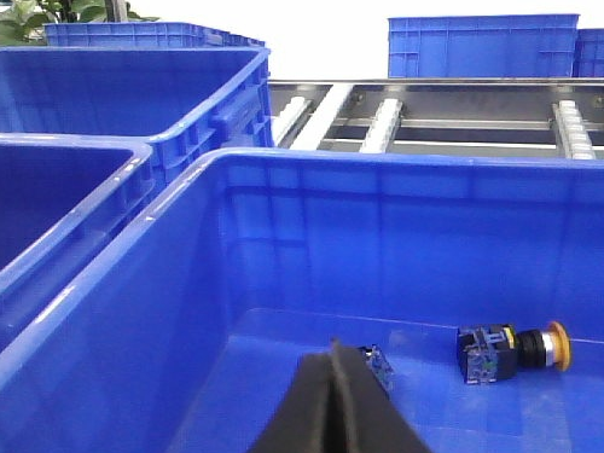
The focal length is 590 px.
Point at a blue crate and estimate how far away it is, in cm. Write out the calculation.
Pixel: (501, 46)
Edge pixels: (389, 45), (574, 45)
Apparent size = 574 - 389 = 185 px
Actual size ≈ 34.9 cm
Distance = focal length × actual size / apparent size = 590 × 34.9 / 185 = 111.3 cm
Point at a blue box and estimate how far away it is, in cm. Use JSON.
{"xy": [64, 89], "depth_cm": 82.9}
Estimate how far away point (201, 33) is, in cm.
146.9
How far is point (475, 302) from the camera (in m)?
0.479
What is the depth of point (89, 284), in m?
0.332
